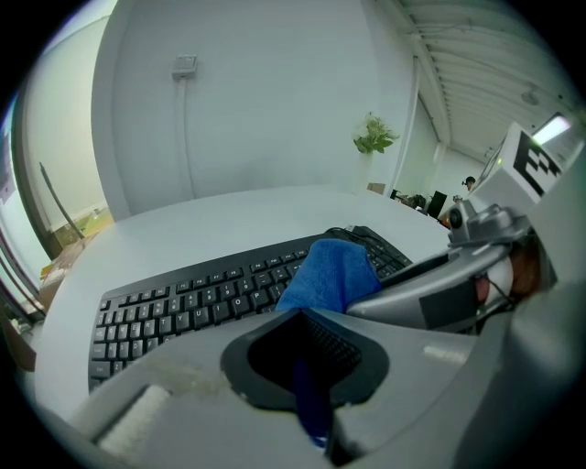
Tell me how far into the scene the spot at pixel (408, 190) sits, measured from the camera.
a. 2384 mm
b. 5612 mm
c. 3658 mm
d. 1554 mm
a. 2384 mm
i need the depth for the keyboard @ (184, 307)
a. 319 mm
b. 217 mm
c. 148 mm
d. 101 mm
d. 101 mm
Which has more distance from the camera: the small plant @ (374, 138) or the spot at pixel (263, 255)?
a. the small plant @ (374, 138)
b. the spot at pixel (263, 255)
a. the small plant @ (374, 138)
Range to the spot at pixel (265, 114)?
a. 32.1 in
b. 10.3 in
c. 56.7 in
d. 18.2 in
d. 18.2 in
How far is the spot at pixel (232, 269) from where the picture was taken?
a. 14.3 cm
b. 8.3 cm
a. 14.3 cm
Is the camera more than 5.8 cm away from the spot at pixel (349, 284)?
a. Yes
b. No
a. Yes
